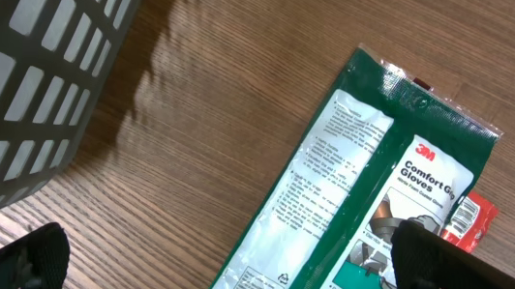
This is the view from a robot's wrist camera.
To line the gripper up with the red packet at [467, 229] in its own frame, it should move 0.188 metres right and 0.109 metres down.
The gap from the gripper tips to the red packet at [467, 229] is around 0.247 metres.
